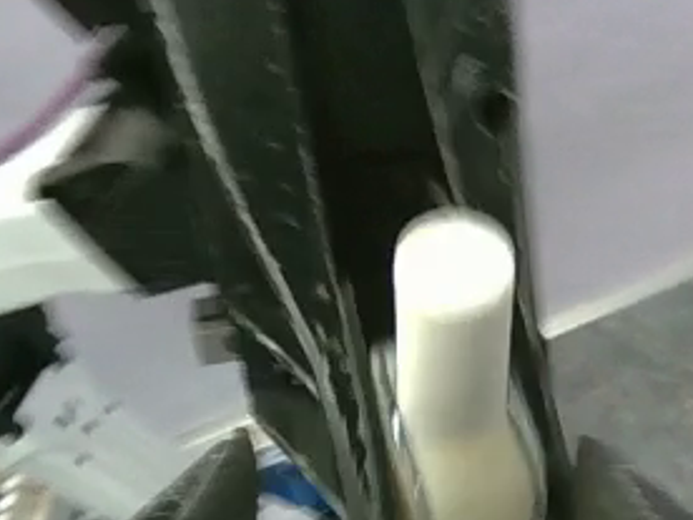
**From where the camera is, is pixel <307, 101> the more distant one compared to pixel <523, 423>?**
Yes

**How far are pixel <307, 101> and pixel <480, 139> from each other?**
Approx. 1.5 inches

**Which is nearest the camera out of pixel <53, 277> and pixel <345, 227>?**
Pixel <345, 227>

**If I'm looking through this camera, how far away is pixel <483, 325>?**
Approx. 4.8 inches

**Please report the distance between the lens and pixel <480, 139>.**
Approx. 7.1 inches

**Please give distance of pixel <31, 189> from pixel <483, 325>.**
Approx. 10.4 inches

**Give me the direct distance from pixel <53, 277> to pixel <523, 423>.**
Approx. 11.7 inches

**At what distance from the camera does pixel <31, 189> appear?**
Approx. 13.9 inches

